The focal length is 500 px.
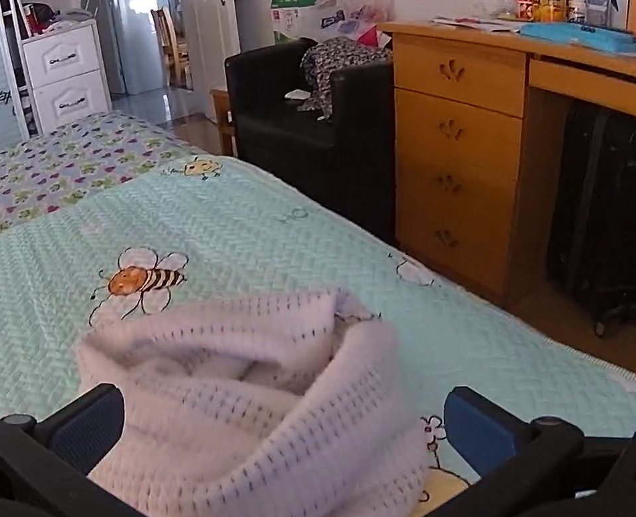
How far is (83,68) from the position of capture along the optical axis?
207.2 cm

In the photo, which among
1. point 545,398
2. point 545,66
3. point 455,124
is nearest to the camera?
point 545,398

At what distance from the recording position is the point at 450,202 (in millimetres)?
1252

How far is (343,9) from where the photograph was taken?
1.802 m

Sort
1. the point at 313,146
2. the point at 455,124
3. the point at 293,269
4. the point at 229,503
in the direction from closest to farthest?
the point at 229,503, the point at 293,269, the point at 455,124, the point at 313,146

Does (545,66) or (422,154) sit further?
(422,154)

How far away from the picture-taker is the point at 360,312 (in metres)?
0.422

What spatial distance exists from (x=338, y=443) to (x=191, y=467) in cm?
8.8

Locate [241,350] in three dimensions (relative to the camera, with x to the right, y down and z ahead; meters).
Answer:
(-0.057, 0.068, 0.367)

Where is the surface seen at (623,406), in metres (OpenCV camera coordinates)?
(0.274, 0.128, 0.370)

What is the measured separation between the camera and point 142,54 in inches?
168.45

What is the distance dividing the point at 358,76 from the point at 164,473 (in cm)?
113.5

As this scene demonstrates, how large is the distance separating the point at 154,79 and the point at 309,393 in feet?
15.761

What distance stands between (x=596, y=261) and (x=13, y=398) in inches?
47.10

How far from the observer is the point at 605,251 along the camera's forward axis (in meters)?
1.051

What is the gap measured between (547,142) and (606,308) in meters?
0.448

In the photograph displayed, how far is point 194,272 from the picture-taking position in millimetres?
623

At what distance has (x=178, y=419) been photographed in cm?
29.8

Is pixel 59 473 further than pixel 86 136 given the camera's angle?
No

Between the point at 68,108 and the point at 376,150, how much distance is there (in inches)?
63.20

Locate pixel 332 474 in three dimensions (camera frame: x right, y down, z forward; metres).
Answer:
(0.009, 0.128, 0.277)

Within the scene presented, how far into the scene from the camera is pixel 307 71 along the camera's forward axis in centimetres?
158.9
